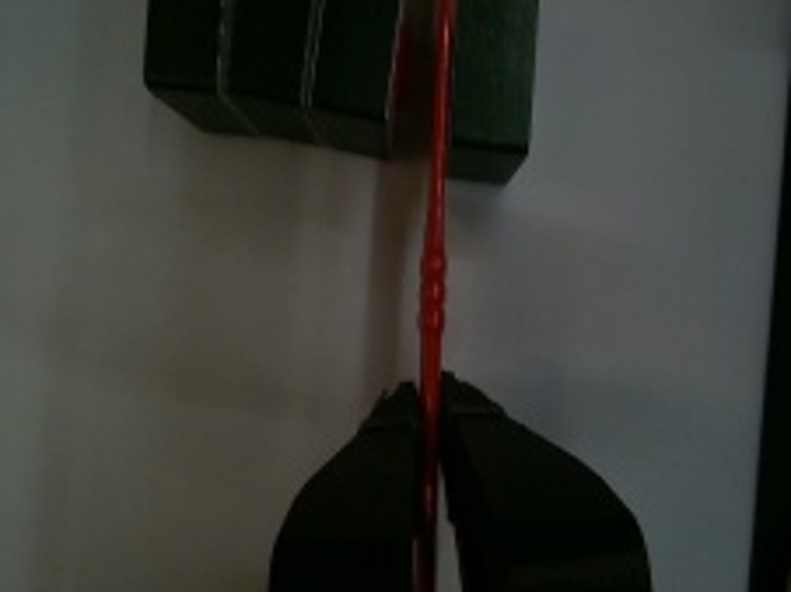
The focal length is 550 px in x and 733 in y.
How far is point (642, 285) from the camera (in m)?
0.157
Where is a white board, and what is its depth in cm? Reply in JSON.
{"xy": [162, 394], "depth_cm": 16.0}
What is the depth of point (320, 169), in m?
0.159
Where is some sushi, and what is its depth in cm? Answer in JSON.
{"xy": [285, 15], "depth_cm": 12.3}
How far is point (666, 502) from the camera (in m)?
0.157
